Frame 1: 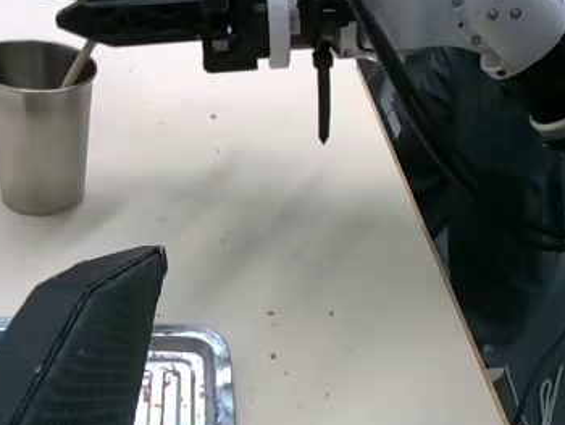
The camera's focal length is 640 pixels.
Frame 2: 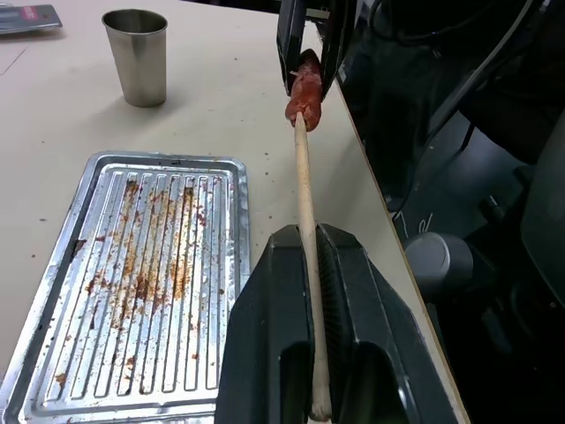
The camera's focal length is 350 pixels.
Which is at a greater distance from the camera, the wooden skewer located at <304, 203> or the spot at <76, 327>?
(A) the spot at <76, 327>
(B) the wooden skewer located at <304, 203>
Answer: A
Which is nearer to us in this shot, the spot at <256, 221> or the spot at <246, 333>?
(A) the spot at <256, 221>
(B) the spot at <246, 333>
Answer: B
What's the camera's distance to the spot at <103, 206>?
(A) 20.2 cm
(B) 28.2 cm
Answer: B
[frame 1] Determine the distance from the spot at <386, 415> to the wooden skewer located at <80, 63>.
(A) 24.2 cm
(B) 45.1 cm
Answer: A
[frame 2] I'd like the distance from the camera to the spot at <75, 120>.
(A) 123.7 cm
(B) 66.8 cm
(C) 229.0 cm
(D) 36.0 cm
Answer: D
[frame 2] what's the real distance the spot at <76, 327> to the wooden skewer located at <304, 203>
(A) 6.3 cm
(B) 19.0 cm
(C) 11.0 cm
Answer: B
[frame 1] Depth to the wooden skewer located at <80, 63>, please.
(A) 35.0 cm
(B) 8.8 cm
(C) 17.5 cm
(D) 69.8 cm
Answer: A
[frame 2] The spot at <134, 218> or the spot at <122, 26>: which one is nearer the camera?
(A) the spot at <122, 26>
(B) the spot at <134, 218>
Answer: B
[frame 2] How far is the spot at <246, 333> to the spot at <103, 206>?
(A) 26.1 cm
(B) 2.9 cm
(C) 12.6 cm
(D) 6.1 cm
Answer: A
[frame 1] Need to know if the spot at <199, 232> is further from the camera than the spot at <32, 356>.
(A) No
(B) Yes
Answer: B
